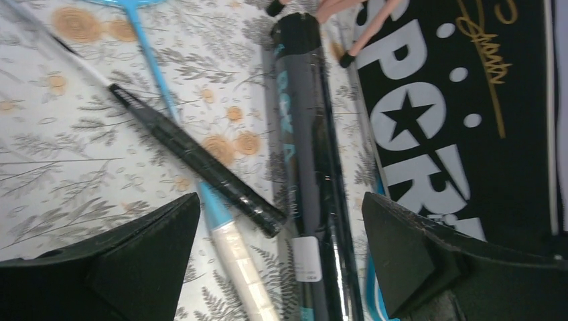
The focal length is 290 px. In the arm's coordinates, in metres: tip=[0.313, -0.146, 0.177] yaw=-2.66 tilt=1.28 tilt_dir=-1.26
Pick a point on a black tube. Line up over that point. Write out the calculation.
Black tube: at (326, 275)
Going straight down, the gripper lands at: (195, 233)
Error right in the image ~ 0.118 m
Error up in the image ~ -0.038 m
Image right, in the arm's axes = (cos(yaw), sin(yaw)) = (cos(-2.66), sin(-2.66)) = (-0.886, -0.463)
Image up, in the arm's axes = (-sin(yaw), cos(yaw)) = (0.463, -0.886)
Move = error right * image right + error up * image up = 0.118 * (-0.886, -0.463) + (-0.038) * (0.463, -0.886) = (-0.122, -0.021) m
New position = tip + move = (0.313, -0.146) + (-0.122, -0.021) = (0.191, -0.167) m
Distance to move = sqrt((-0.122)**2 + (-0.021)**2) = 0.124 m
Lined up to begin with (within 0.02 m)? 0.124 >= 0.02, so no
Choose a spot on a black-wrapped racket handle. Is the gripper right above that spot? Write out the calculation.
Black-wrapped racket handle: at (172, 136)
Going straight down, the gripper lands at: (195, 233)
Error right in the image ~ -0.040 m
Error up in the image ~ 0.082 m
Image right, in the arm's axes = (cos(yaw), sin(yaw)) = (cos(-2.66), sin(-2.66)) = (-0.886, -0.463)
Image up, in the arm's axes = (-sin(yaw), cos(yaw)) = (0.463, -0.886)
Move = error right * image right + error up * image up = -0.040 * (-0.886, -0.463) + 0.082 * (0.463, -0.886) = (0.073, -0.054) m
New position = tip + move = (0.313, -0.146) + (0.073, -0.054) = (0.386, -0.200) m
Distance to move = sqrt(0.073**2 + (-0.054)**2) = 0.091 m
Lined up (within 0.02 m)? 0.091 >= 0.02, so no
